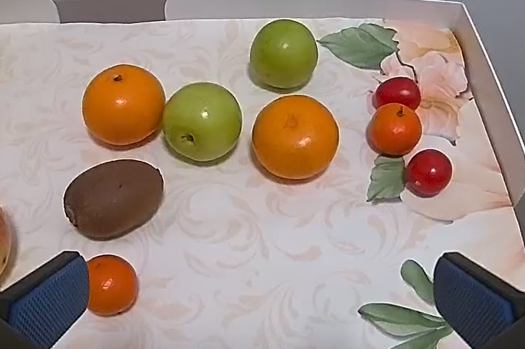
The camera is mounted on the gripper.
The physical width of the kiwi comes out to 46 mm.
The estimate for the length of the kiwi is 65 mm.
